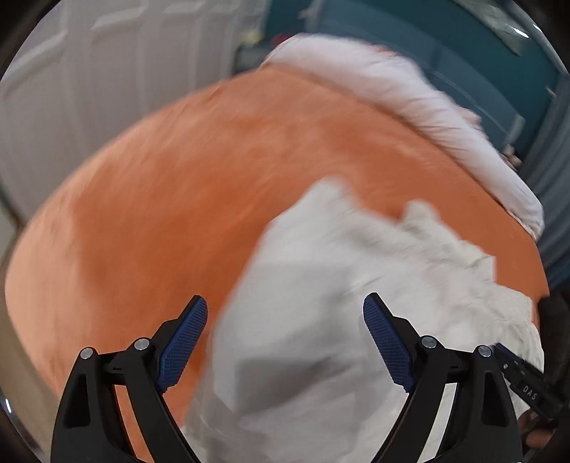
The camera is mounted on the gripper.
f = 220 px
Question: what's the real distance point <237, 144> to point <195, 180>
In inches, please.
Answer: About 4.3 inches.

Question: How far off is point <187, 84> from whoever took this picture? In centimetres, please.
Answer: About 101.1 centimetres.

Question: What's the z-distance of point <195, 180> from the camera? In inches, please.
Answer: About 10.4 inches.

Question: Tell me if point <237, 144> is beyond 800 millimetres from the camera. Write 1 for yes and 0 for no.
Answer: 0

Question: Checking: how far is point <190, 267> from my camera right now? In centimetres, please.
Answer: About 20.0 centimetres.

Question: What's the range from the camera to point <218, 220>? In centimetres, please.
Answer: About 23.9 centimetres.

